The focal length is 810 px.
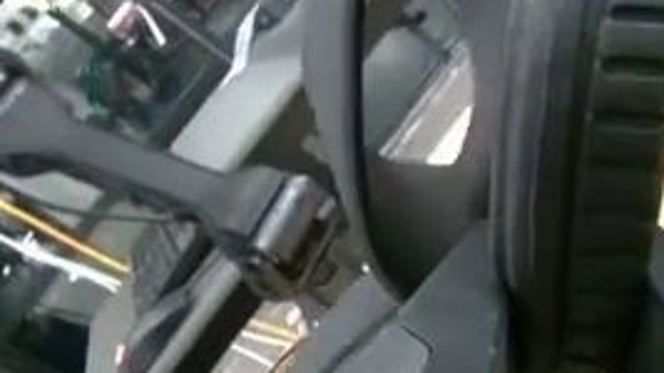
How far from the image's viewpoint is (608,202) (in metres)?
0.081

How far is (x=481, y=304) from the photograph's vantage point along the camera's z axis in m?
0.078

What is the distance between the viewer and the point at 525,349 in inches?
3.52

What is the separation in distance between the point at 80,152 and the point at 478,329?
0.681 metres

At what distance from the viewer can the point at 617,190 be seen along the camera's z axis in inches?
3.15

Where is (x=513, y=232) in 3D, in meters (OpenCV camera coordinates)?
(0.019, 0.005, 0.085)

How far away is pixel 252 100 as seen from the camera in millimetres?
1074

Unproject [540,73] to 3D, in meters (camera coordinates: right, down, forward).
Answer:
(0.021, -0.011, 0.078)

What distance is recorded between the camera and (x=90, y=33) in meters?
3.422

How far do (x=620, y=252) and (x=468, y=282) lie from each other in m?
0.016

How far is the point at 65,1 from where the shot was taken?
3399 mm

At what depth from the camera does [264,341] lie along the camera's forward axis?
976 mm

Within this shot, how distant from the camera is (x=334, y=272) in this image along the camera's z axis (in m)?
0.679

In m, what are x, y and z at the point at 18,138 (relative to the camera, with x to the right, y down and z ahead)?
(-0.252, -0.042, 0.722)
